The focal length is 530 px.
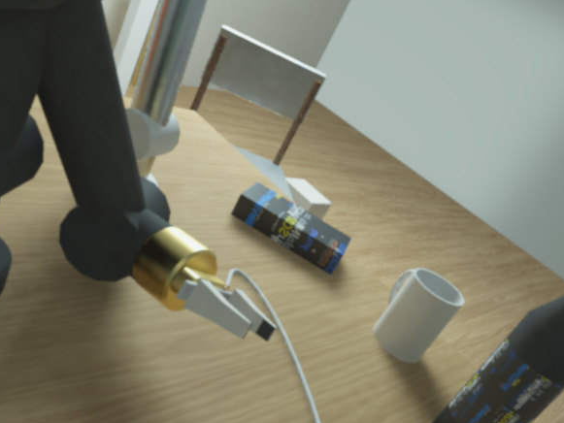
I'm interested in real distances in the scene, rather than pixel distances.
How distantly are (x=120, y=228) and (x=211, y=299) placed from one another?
130mm

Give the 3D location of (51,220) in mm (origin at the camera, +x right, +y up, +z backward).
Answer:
(-280, -11, -633)

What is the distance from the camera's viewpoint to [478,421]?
57.5 centimetres

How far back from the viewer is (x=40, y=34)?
372mm

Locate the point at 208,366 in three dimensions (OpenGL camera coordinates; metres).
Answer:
(-0.078, -0.163, -0.543)

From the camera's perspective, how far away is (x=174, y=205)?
81.4 cm

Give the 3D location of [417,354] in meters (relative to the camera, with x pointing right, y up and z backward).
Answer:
(0.191, -0.202, -0.735)

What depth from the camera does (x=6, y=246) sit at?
0.502m

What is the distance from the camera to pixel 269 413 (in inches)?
20.67

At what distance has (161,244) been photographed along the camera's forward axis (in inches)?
19.55

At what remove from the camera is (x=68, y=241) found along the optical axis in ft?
1.724

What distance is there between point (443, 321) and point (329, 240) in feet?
0.774

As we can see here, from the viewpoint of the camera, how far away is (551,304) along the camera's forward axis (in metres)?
0.553

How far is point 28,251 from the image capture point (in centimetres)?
56.5
